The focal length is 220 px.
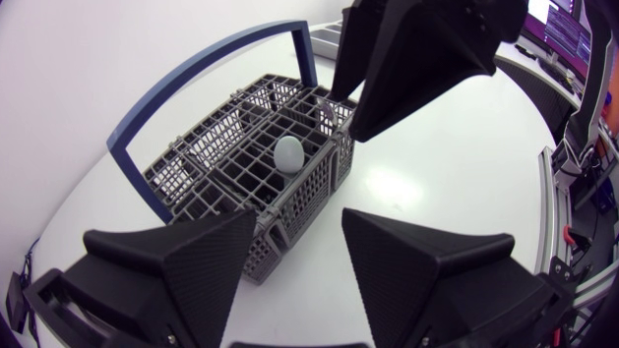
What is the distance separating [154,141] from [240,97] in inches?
11.24

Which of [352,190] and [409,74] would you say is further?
[352,190]

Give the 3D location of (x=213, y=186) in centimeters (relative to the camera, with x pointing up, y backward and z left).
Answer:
(-1.2, -18.1, 8.3)

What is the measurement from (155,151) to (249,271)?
34.6 cm

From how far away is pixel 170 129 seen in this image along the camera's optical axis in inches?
16.47

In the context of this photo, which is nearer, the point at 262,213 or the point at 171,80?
the point at 171,80

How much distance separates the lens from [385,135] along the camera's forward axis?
366 mm

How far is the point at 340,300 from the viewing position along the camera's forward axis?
22.5 centimetres

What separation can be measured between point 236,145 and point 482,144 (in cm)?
43.7

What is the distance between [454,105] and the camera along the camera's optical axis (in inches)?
16.16

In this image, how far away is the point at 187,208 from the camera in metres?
0.17

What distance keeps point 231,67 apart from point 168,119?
24.2 centimetres

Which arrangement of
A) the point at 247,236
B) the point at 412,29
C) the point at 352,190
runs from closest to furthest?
the point at 412,29 → the point at 247,236 → the point at 352,190

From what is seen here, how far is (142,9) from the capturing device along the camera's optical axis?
0.30 meters

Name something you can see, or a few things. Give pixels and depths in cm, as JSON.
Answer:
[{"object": "pale spoon bowl", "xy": [289, 153], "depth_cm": 17.1}]

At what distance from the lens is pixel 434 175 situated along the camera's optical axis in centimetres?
31.2

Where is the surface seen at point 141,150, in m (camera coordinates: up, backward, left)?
(0.044, -0.386, 0.367)

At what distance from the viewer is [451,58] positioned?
0.245ft
